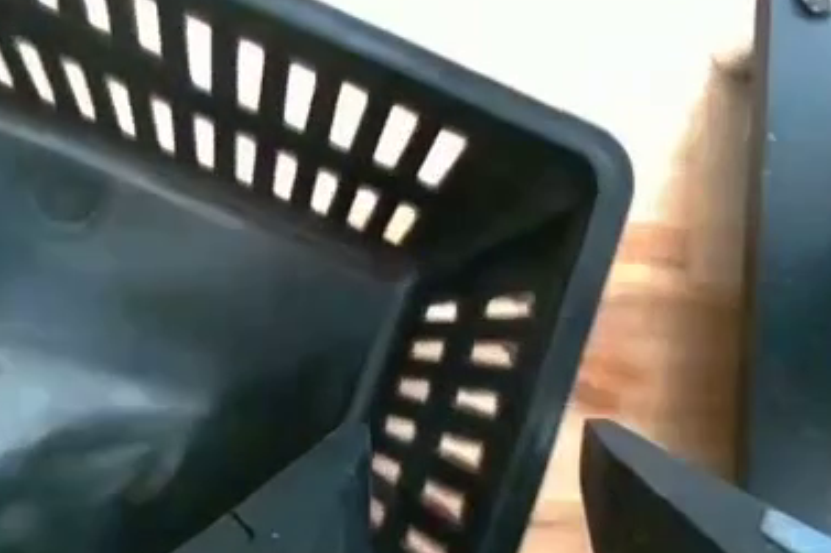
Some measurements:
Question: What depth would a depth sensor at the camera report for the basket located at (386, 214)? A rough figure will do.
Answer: 13 centimetres

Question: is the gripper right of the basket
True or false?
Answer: true

